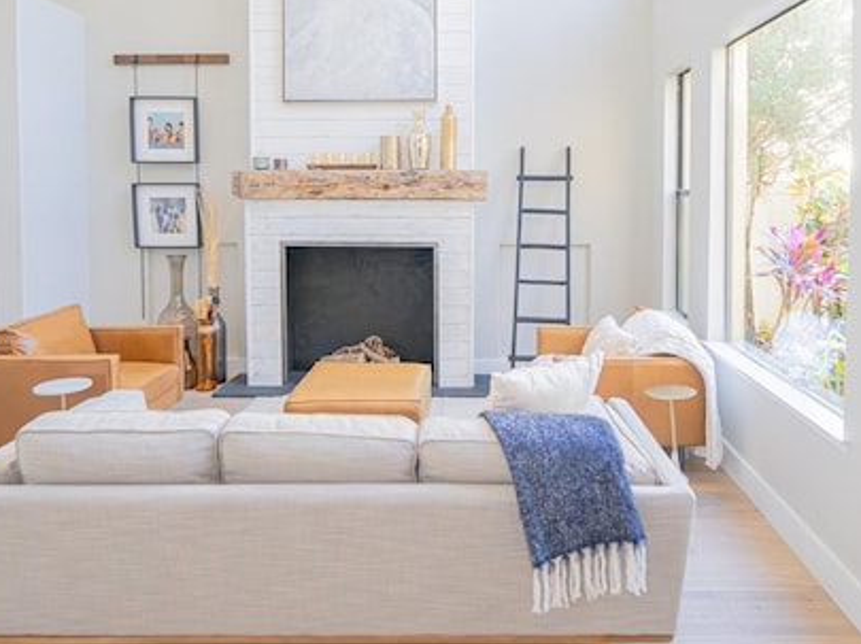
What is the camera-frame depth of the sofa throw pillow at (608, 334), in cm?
433.0
